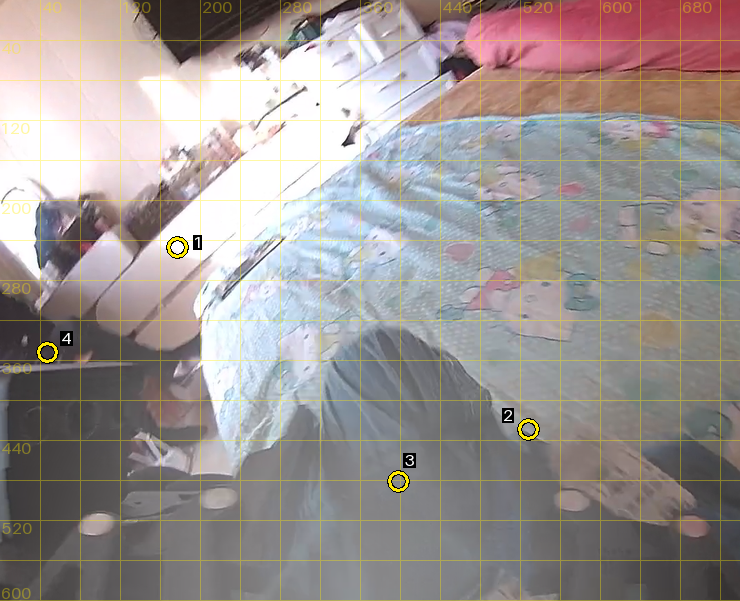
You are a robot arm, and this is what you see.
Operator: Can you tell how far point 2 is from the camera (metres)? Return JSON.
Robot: {"value_m": 0.23}
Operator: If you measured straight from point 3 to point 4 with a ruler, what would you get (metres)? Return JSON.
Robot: {"value_m": 1.17}
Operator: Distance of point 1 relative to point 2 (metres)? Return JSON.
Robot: {"value_m": 1.46}
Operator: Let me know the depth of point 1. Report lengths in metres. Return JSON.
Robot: {"value_m": 1.42}
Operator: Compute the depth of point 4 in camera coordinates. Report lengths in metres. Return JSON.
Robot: {"value_m": 0.89}
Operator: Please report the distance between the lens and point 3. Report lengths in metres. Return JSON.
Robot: {"value_m": 0.12}
